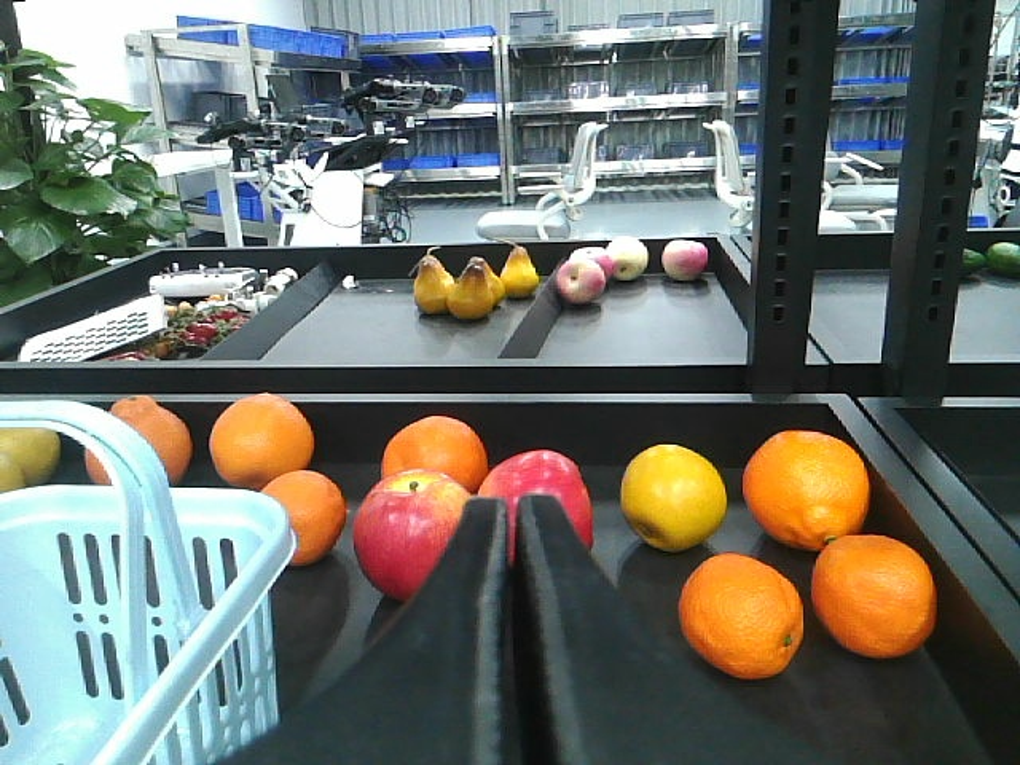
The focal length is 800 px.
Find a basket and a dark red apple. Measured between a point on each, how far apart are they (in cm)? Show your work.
Basket: pixel (147, 670), depth: about 31.8 cm
Dark red apple: pixel (408, 517), depth: about 55.5 cm
Offset in the image plane: about 7.4 cm
Depth offset = 55.5 - 31.8 = 23.7 cm
Total distance = sqrt(offset in the image plane^2 + depth offset^2) = sqrt(7.4^2 + 23.7^2) = 24.8 cm
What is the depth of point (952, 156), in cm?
66.8
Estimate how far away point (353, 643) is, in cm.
54.1
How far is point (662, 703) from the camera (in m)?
0.068
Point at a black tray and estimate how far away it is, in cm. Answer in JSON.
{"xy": [941, 705], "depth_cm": 46.7}
